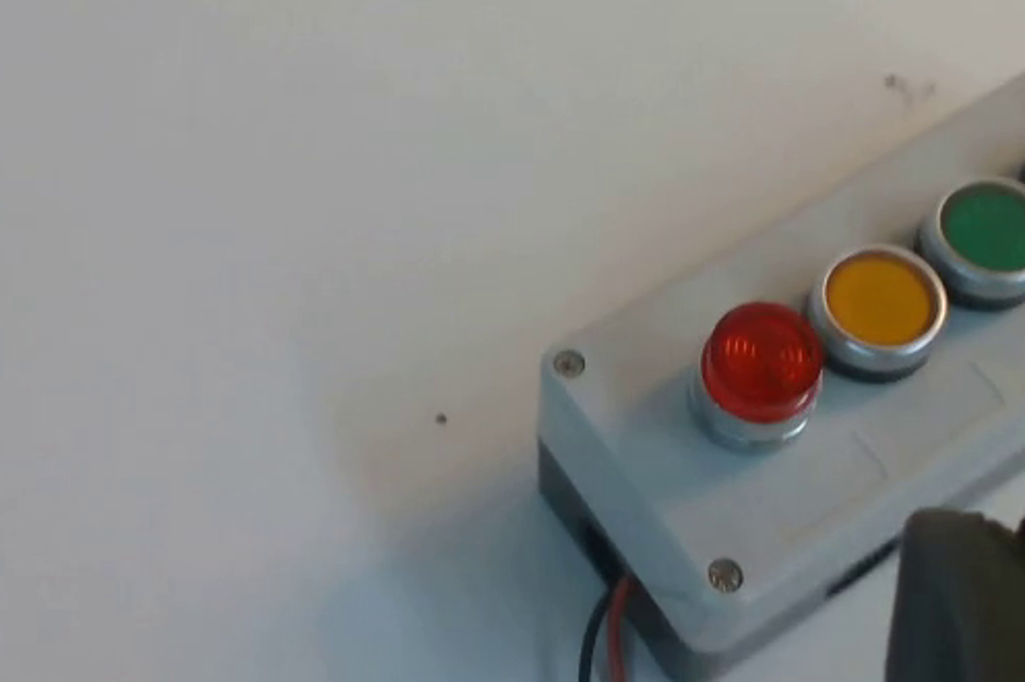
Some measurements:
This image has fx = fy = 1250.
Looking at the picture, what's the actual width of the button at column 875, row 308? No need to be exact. 0.03 meters
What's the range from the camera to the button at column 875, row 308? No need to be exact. 0.27 meters
